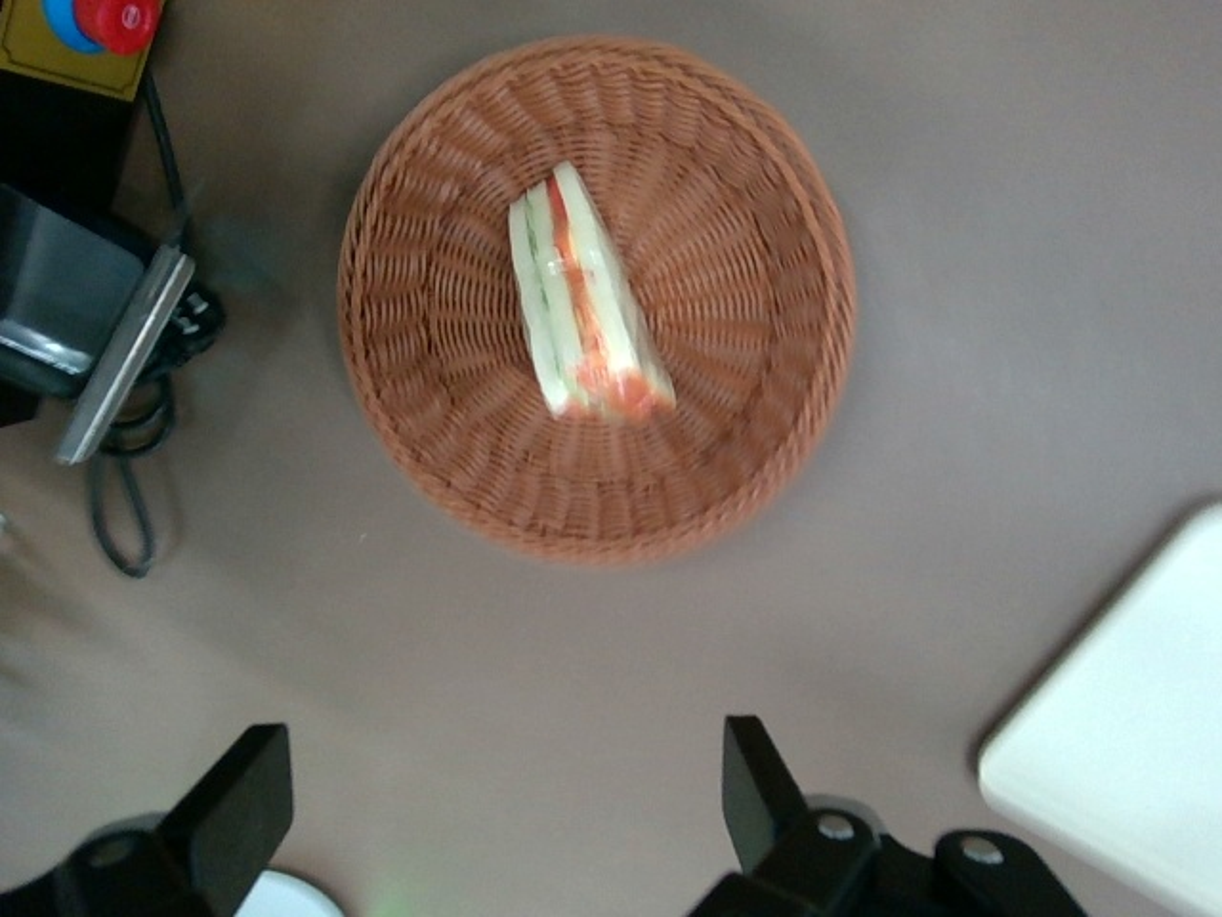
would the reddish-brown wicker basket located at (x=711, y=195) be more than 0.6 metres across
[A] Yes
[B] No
B
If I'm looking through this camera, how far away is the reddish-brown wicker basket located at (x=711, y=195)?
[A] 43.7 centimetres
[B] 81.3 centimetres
A
